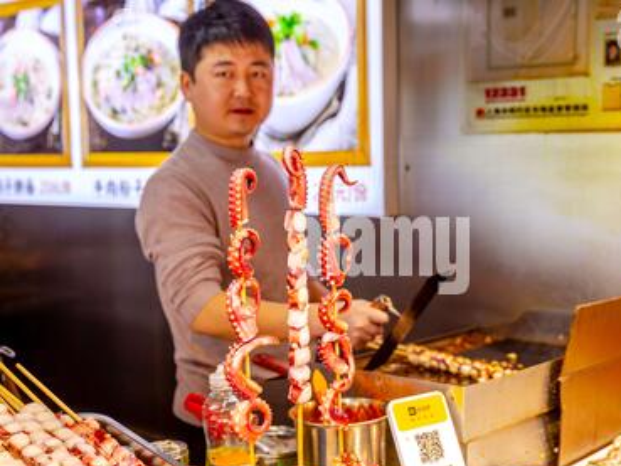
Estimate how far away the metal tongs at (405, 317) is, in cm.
166.9
